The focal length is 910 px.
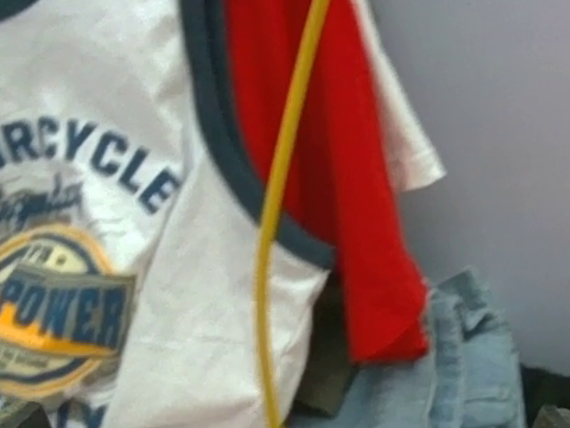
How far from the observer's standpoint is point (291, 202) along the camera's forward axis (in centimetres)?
56.6

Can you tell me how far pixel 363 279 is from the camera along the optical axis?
0.556 m

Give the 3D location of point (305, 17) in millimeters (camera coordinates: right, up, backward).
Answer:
(12, 111, -533)

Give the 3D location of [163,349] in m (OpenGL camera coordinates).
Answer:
(-0.076, -0.085, -0.561)

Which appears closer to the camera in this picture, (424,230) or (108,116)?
(108,116)

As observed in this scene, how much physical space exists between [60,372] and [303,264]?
6.45 inches

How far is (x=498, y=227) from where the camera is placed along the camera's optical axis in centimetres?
65.6

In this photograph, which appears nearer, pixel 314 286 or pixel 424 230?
pixel 314 286

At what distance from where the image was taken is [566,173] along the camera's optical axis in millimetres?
618

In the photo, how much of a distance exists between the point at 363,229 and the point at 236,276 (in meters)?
0.082

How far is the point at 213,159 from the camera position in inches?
21.61

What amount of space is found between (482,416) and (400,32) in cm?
26.5

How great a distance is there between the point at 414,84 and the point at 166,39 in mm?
190

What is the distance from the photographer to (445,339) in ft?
2.025

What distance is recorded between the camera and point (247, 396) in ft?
1.836

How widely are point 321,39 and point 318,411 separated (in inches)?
9.75

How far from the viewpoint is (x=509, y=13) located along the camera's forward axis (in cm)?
60.0

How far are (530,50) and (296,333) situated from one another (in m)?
0.240

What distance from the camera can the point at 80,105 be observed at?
1.878ft

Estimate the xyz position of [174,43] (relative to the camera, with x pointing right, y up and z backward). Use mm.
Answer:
(-64, 98, -544)
